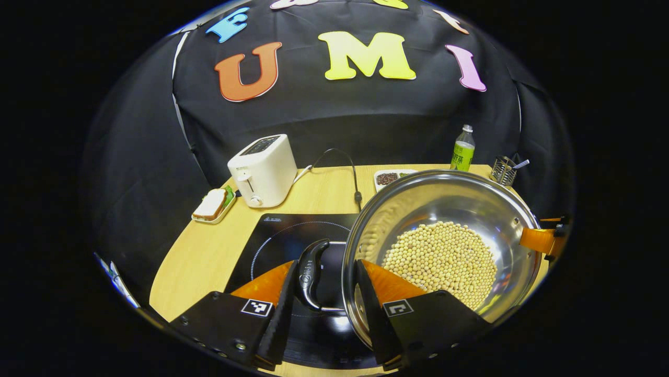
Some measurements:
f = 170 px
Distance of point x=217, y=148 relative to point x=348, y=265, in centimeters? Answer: Roughly 75.2 centimeters in a straight line.
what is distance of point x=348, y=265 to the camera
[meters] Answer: About 0.124 meters from the camera.
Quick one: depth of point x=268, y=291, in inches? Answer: Approximately 3.3 inches.
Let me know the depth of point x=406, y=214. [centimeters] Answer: It's about 20.1 centimeters away.
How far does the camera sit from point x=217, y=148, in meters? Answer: About 0.583 meters.
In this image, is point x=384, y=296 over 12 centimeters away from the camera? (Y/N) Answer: N
